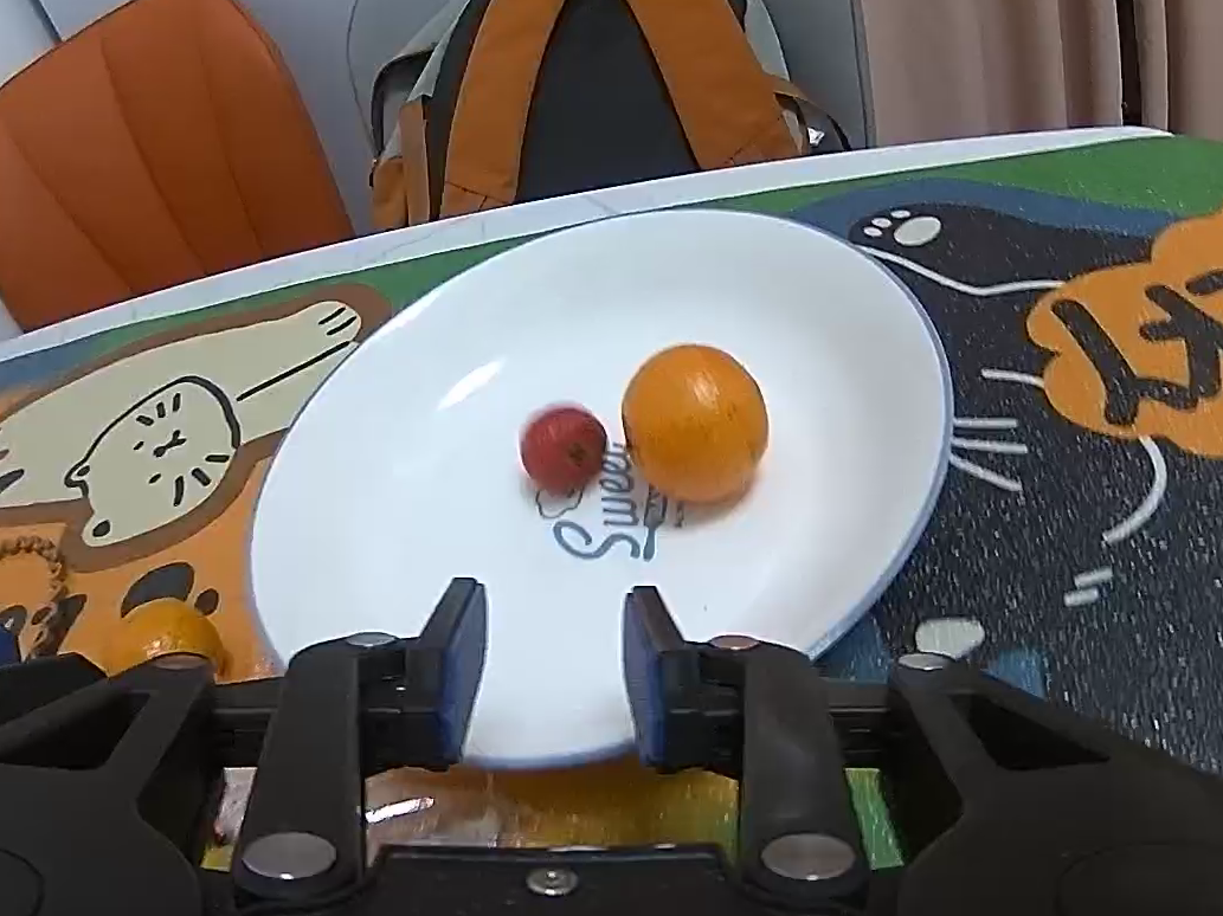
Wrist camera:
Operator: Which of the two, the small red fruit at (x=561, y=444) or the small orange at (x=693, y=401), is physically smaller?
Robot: the small red fruit
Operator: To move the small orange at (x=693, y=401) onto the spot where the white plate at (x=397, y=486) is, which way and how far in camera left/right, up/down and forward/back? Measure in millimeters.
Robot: left 90mm; down 30mm; forward 64mm
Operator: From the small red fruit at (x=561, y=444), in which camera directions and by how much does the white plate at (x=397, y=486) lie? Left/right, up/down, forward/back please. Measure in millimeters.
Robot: left 55mm; down 17mm; forward 31mm
